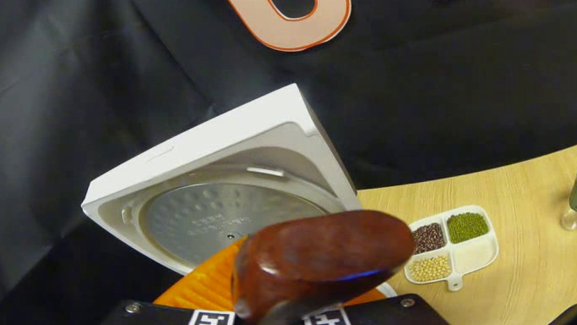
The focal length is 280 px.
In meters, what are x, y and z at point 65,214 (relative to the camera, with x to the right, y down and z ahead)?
(-0.551, 0.185, 0.509)

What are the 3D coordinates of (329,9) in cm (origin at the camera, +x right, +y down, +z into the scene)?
(9.2, -35.2, 47.7)

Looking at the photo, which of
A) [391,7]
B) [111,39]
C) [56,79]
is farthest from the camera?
[111,39]

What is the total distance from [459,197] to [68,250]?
3.035ft

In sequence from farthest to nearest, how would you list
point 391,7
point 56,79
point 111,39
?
point 111,39
point 56,79
point 391,7

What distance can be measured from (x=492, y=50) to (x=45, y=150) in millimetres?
1060

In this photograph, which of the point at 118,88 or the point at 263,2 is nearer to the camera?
the point at 263,2

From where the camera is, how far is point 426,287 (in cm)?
37.1

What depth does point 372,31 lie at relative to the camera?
482 mm

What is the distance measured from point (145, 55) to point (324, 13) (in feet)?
2.071

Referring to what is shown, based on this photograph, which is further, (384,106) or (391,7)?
(384,106)

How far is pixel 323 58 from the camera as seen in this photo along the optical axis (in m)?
0.578

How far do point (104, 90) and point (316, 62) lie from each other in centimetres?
61.3

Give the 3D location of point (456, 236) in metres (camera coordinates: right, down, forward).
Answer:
(0.306, 0.168, 0.413)

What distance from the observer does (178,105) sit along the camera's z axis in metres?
0.862

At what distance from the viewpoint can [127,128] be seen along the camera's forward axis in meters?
0.704

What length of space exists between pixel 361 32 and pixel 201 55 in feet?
1.593

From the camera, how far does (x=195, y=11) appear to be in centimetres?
62.3

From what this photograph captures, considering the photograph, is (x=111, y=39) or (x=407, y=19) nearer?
(x=407, y=19)

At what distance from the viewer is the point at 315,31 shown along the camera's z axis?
0.531 metres

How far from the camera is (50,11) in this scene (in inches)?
17.62

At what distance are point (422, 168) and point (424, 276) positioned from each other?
375mm

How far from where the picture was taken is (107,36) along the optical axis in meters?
0.635
